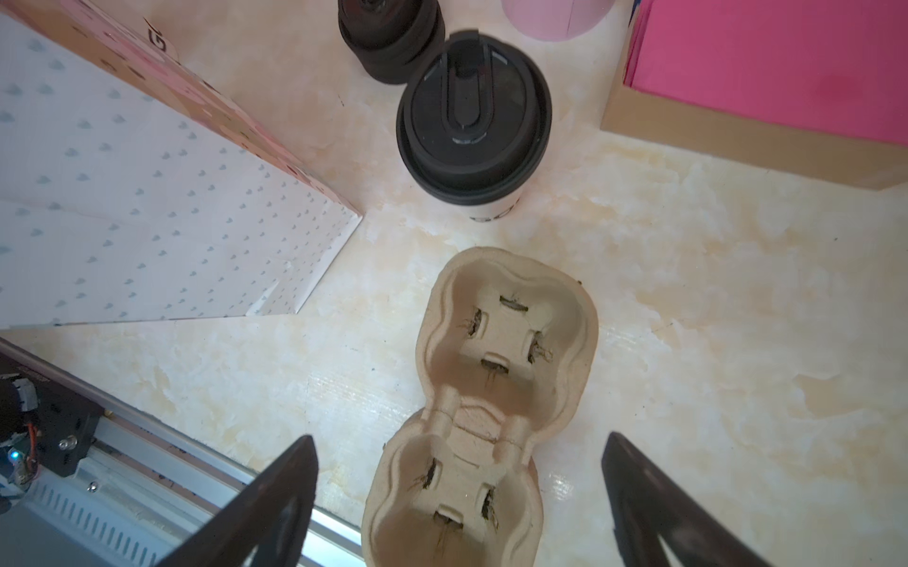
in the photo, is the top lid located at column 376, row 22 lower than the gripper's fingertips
No.
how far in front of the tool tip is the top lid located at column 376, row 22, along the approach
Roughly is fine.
Roughly 26 cm ahead of the tips.
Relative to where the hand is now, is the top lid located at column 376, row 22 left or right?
Hmm, left.
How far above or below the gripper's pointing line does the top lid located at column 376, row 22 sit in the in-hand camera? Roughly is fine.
About 14 cm up.
